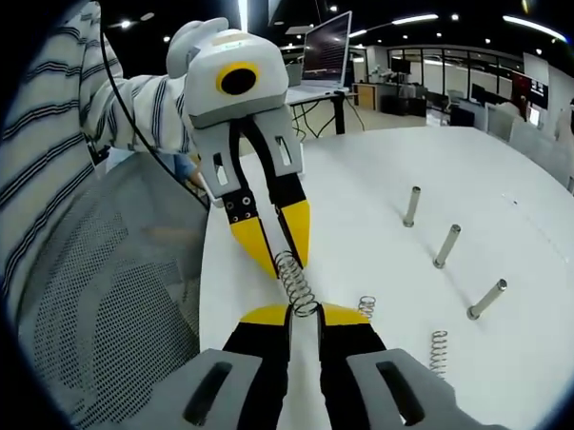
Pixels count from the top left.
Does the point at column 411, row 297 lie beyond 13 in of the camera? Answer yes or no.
No
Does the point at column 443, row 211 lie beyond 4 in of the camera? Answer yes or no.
Yes
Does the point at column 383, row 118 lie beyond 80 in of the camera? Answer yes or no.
Yes
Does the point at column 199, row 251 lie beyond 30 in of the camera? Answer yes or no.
No
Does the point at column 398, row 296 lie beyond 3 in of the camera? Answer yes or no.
Yes
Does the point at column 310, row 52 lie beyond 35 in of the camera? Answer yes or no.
No
